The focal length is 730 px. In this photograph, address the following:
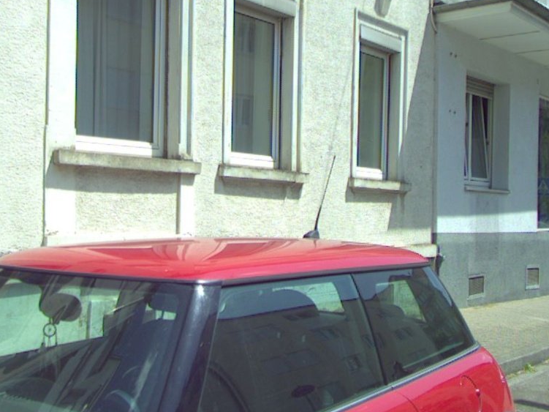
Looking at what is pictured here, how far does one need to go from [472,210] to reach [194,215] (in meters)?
6.07

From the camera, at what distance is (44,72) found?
556cm

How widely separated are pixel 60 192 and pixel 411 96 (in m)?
5.98

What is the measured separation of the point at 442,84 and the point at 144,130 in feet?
17.4

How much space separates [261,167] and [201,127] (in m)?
0.89

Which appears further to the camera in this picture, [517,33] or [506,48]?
[506,48]

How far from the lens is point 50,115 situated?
5576 millimetres

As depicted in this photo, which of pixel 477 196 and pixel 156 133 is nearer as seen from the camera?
pixel 156 133

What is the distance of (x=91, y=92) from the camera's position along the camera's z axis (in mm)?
6698

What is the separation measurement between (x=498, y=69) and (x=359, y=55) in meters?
2.85

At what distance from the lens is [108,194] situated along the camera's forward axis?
606 cm

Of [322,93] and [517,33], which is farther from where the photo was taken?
[517,33]

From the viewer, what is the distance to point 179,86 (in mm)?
6778

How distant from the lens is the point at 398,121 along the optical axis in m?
10.2

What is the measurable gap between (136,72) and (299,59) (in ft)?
6.39

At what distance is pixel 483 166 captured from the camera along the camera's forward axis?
43.0ft

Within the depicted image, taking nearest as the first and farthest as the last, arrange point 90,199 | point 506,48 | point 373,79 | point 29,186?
1. point 29,186
2. point 90,199
3. point 373,79
4. point 506,48

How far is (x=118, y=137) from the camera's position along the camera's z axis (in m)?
6.84

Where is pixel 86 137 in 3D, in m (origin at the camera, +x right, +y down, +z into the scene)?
(-1.62, -0.57, 6.12)

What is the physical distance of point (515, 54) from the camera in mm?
12942

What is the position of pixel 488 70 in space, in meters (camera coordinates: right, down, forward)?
(3.21, -2.02, 12.13)

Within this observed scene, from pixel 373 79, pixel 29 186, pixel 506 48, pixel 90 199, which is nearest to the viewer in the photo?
pixel 29 186

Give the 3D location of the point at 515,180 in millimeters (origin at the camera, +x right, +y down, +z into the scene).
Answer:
(3848, -399, 12968)
